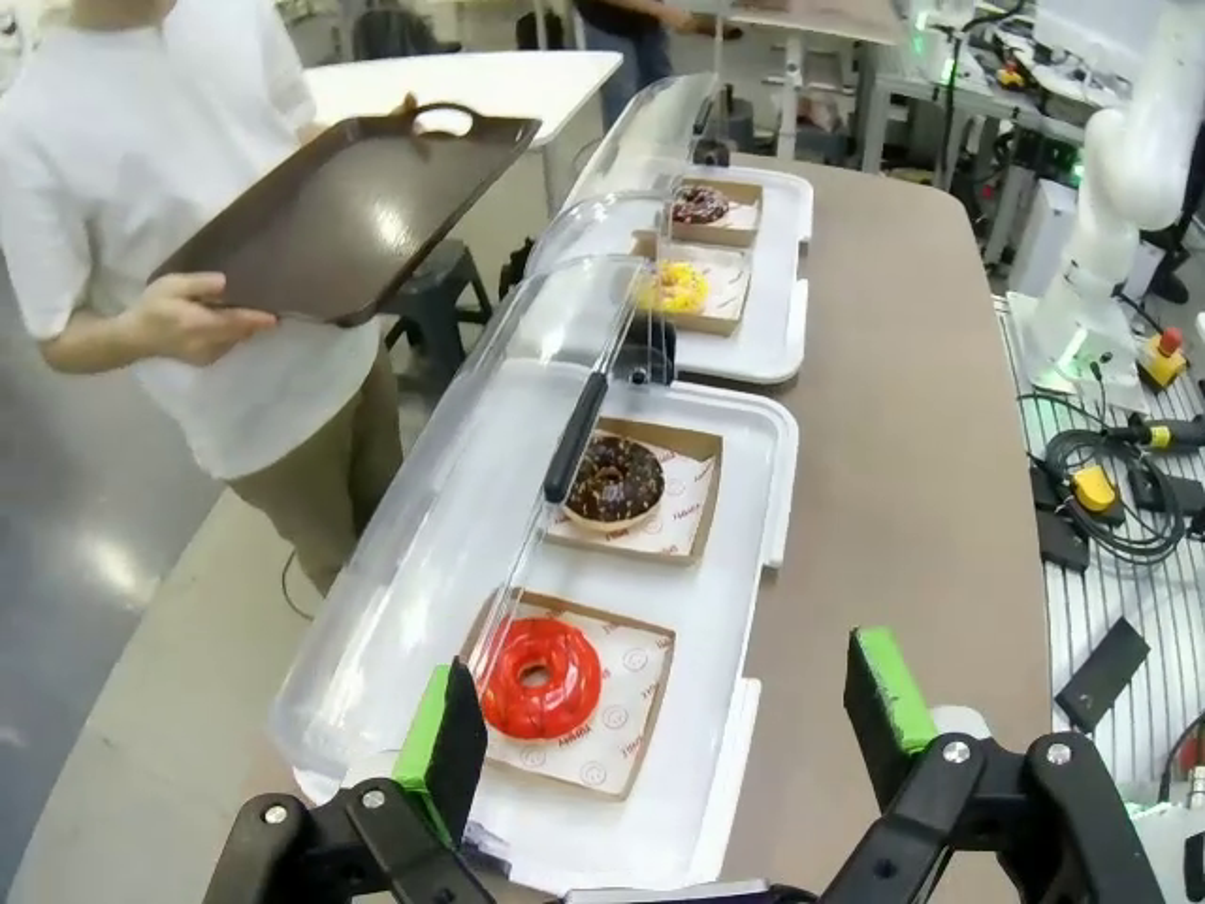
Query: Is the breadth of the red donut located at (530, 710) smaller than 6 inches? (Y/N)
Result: Y
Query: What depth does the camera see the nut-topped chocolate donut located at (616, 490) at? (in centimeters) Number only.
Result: 56.9
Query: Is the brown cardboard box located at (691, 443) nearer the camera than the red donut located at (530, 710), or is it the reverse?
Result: red donut
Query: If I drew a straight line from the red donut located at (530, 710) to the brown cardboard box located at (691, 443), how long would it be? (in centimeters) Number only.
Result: 28.8
